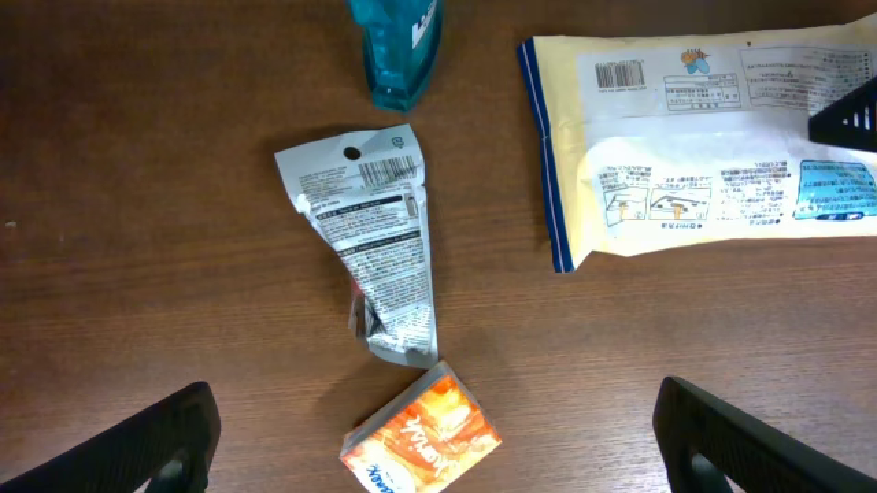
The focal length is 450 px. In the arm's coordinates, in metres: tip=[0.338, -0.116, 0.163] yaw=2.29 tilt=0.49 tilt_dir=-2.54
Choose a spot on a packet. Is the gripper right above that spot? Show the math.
Packet: at (683, 163)
Spot straight below the gripper: (420, 316)
Offset right in the image ≈ 0.142 m
Offset up in the image ≈ 0.085 m
Image right, in the arm's axes = (cos(yaw), sin(yaw)) = (cos(2.29), sin(2.29)) = (-0.659, 0.752)
Image up, in the arm's axes = (-sin(yaw), cos(yaw)) = (-0.752, -0.659)
Move = offset right × image right + offset up × image up = 0.142 × (-0.659, 0.752) + 0.085 × (-0.752, -0.659) = (-0.157, 0.051) m
Goal = tip + move = (0.338, -0.116) + (-0.157, 0.051) = (0.181, -0.065) m
Distance to move = √((-0.157)² + 0.051²) = 0.165 m
Lined up (within 0.02 m)? 0.165 ≥ 0.02, so no
